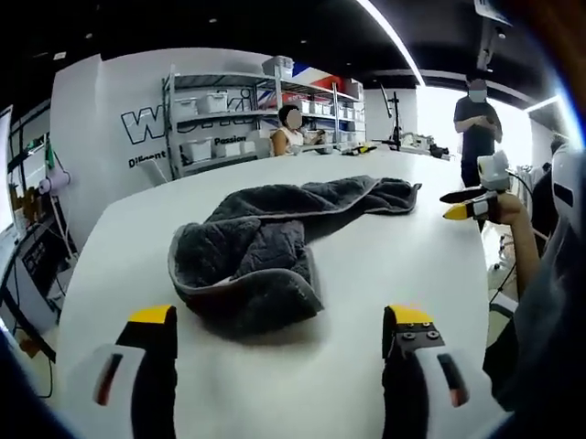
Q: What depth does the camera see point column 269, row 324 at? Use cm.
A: 14.1 cm
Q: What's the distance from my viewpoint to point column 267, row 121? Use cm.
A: 299.5 cm
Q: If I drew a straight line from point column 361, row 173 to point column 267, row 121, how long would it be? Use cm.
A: 282.8 cm
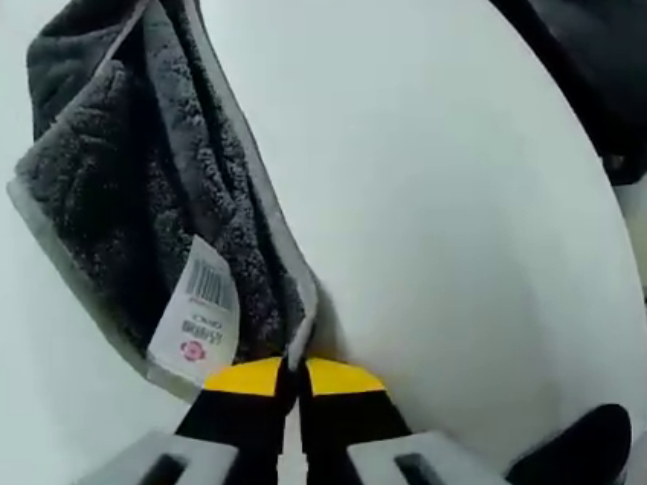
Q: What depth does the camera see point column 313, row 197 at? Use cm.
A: 15.4 cm
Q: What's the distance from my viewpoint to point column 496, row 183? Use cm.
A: 14.7 cm
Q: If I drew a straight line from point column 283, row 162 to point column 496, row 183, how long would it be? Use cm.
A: 11.1 cm
